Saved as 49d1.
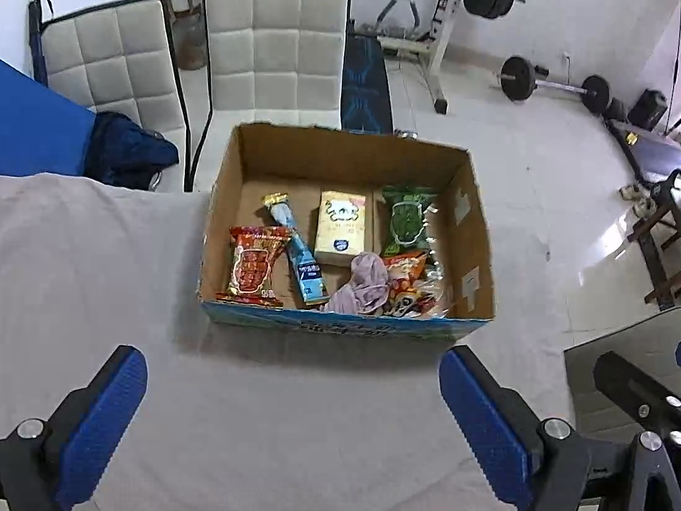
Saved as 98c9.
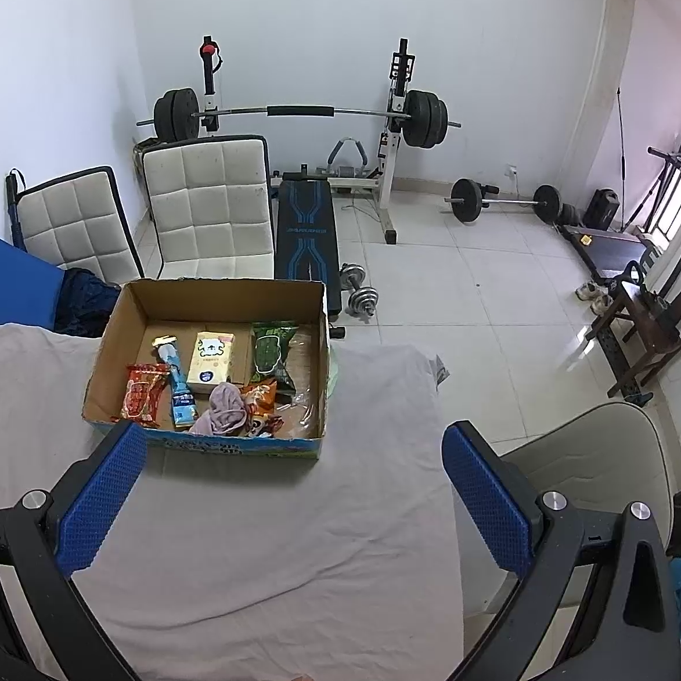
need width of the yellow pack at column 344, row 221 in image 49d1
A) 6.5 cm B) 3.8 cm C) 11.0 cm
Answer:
A
